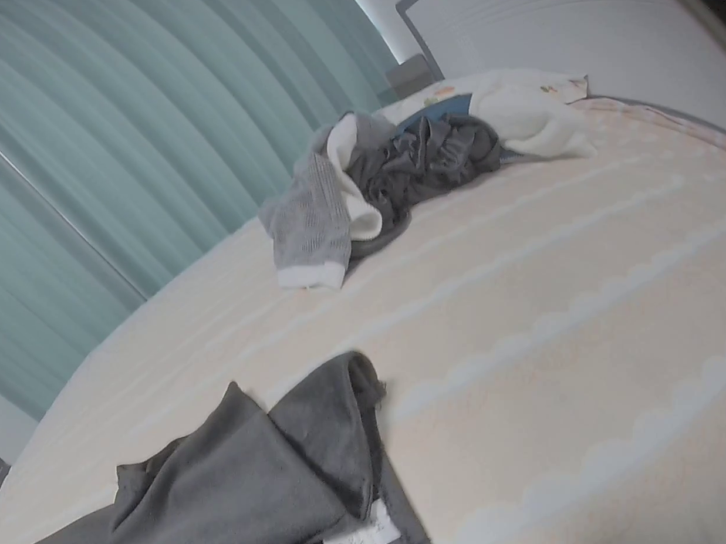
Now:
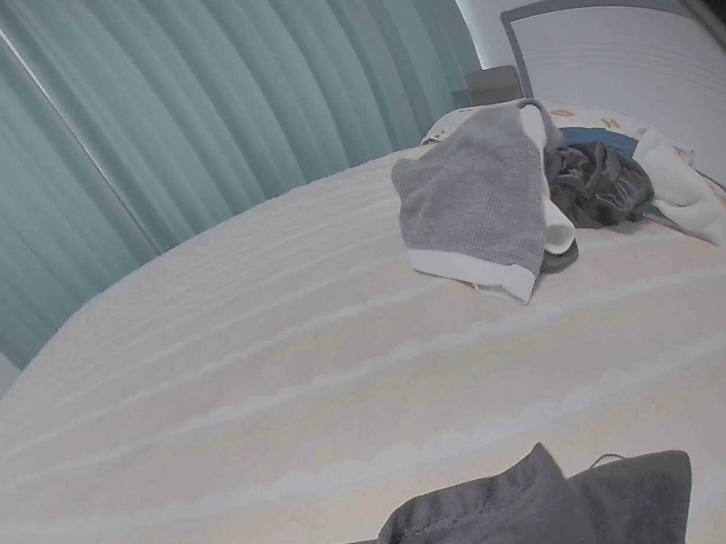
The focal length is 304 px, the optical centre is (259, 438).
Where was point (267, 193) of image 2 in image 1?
[228, 229]
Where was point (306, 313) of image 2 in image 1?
[208, 338]
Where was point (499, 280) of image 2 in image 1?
[318, 278]
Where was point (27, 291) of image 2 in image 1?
[35, 350]
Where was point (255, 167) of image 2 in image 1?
[213, 207]
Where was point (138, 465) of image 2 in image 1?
[106, 462]
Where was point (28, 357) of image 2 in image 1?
[44, 410]
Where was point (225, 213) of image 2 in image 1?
[196, 253]
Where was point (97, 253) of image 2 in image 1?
[91, 308]
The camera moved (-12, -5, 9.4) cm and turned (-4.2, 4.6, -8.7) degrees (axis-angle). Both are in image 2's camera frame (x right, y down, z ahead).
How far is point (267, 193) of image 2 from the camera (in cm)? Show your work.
In image 1: (228, 229)
Lens distortion: too large to triangulate
Depth ≈ 113.8 cm
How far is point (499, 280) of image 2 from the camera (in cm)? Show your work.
In image 1: (318, 278)
Lens distortion: too large to triangulate
Depth ≈ 17.6 cm
